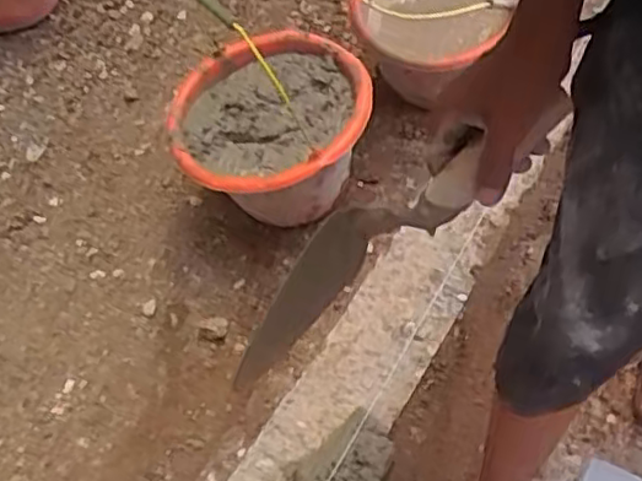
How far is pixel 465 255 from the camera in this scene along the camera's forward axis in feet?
3.694

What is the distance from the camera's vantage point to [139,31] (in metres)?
1.442

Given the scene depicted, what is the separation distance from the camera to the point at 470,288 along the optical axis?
1101mm

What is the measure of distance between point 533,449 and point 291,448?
0.351 m

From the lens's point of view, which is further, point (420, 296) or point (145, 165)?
point (145, 165)

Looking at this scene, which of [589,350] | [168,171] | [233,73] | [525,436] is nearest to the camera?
[589,350]

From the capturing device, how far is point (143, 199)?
1.268 meters

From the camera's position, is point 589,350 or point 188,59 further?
point 188,59

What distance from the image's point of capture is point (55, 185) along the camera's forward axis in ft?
4.254

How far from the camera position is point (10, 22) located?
145.1cm

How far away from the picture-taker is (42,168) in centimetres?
131.1

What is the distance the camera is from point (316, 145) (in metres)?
1.064

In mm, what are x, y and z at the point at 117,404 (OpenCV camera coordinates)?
(-285, 231, 1078)

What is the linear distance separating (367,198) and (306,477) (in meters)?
0.468

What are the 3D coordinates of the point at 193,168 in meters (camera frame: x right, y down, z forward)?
(-0.172, -0.096, 1.060)

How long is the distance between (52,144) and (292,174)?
1.644ft

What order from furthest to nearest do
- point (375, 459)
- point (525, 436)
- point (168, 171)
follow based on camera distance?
1. point (168, 171)
2. point (375, 459)
3. point (525, 436)

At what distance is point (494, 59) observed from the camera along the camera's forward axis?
0.487 meters

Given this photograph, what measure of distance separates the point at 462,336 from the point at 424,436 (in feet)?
0.515

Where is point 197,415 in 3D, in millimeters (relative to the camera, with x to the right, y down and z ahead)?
(-171, 242, 1054)

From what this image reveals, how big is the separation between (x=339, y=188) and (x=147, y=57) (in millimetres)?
467
